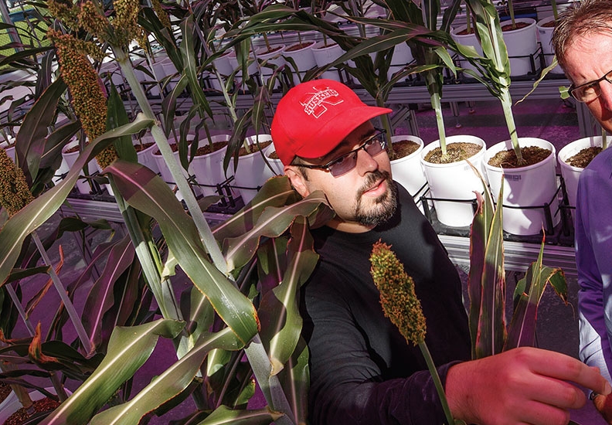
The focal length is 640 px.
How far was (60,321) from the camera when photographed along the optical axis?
4.43 ft

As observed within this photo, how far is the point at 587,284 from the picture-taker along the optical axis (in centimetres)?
118

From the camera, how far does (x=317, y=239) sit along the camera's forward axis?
46.9 inches

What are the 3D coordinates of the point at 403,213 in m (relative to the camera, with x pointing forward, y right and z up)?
(1.28, 0.20, 0.00)

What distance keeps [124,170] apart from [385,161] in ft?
1.84

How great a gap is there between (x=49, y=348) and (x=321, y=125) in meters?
0.53

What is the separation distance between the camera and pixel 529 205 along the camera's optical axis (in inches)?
61.6

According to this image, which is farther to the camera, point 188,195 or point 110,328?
point 110,328

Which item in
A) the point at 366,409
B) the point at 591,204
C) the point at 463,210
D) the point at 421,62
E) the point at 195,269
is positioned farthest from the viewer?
the point at 421,62

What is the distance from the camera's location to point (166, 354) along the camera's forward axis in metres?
3.19

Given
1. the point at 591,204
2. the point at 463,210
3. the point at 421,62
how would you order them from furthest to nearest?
the point at 421,62 > the point at 463,210 > the point at 591,204

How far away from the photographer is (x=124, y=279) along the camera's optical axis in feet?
3.80

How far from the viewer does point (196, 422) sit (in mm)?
870

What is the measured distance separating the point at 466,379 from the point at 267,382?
0.28 m

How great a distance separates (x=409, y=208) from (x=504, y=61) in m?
0.73

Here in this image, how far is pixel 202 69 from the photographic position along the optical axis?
6.21ft

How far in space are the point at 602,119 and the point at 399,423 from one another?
1.99 feet

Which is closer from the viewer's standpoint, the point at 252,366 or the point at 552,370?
the point at 552,370

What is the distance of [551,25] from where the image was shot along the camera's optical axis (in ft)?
7.36

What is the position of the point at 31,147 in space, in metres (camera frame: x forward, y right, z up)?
(1.01, -0.39, 0.10)

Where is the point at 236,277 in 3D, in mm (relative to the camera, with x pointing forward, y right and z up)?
(1111, -109, -108)

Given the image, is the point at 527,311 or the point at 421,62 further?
the point at 421,62

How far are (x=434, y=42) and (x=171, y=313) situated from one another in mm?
1046
